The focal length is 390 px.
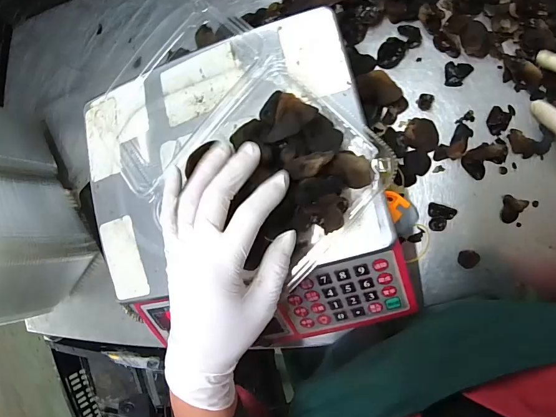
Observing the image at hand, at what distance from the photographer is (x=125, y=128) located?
370 millimetres

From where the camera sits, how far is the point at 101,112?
380 mm

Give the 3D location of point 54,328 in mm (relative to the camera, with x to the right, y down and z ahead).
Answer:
(-413, 217, 580)

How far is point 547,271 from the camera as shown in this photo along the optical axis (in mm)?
355

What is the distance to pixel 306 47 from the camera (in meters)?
0.314

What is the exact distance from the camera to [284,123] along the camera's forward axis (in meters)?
0.283

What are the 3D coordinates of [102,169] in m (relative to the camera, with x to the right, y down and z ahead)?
(-0.192, -0.036, 0.384)

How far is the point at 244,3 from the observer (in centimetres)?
44.7

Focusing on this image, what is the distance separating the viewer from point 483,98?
1.207 ft

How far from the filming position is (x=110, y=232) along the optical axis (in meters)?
0.381

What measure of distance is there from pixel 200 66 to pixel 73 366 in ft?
2.066

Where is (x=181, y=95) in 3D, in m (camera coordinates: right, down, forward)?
(-0.095, -0.103, 0.347)

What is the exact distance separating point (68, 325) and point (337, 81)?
0.569m

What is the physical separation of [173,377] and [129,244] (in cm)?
15.0

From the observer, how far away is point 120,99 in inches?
14.69
